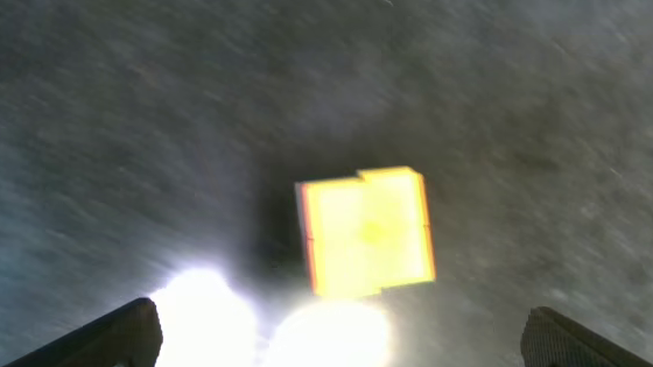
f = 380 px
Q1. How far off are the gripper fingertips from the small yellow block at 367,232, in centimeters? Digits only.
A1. 6.9

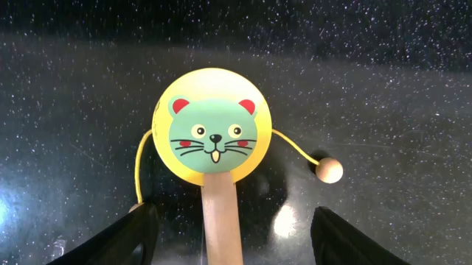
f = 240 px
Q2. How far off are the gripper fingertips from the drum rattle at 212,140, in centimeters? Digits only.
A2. 3.2

